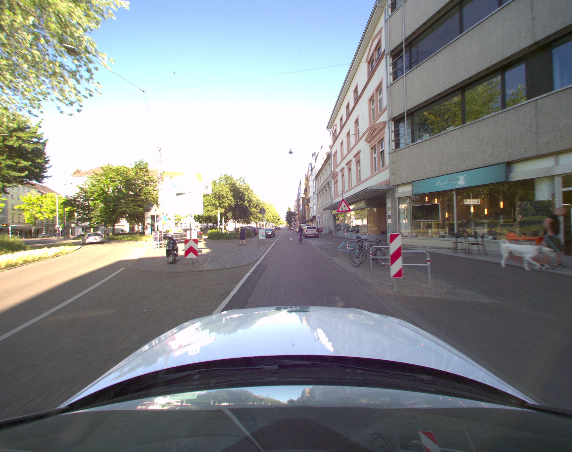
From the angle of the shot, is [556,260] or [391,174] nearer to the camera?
[556,260]

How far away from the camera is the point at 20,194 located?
72.3 metres

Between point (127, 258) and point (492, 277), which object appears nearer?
point (492, 277)

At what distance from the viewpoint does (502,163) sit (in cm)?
829

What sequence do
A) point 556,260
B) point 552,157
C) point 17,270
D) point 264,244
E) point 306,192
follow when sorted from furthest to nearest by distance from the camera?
point 306,192
point 264,244
point 17,270
point 552,157
point 556,260

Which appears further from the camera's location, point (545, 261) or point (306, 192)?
point (306, 192)

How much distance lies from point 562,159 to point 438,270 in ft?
19.4

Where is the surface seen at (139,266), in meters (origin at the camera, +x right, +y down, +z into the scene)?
(-6.06, 1.64, 8.63)

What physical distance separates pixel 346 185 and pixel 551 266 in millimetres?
18781

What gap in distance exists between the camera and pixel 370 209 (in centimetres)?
1780

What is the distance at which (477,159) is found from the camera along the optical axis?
9.03m

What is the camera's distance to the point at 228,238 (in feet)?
86.1

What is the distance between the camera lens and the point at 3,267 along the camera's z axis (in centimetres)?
905

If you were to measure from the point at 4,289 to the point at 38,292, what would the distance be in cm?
158

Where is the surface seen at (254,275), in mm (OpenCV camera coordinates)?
(-1156, 1624, 6917)

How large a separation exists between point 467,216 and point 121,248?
83.3 ft

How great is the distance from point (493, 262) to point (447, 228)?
5816 millimetres

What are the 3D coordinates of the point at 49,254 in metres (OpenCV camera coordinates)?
(-14.53, 1.76, 12.95)

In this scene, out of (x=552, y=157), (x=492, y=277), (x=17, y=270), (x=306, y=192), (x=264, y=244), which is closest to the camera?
(x=492, y=277)

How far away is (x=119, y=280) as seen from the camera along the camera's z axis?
6280 millimetres

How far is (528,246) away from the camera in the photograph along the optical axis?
5839 mm

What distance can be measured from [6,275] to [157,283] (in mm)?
7055

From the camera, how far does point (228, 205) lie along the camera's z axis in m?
30.6
